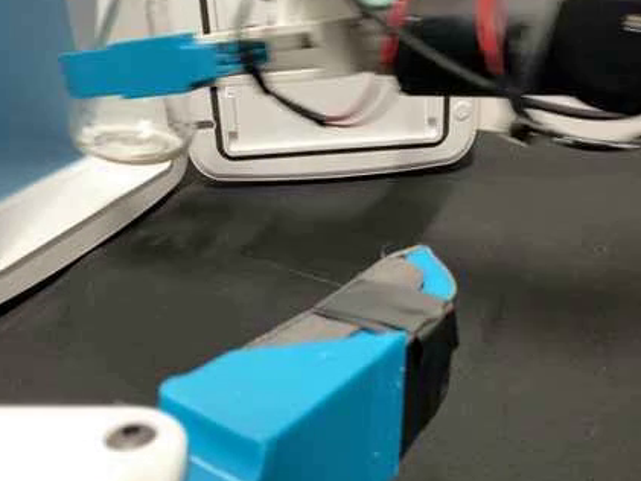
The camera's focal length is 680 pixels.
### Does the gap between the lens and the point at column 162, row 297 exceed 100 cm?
No

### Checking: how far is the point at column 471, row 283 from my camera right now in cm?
Around 45.7 cm

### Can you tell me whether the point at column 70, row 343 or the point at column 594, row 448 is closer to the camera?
The point at column 594, row 448

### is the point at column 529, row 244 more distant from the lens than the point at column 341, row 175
No

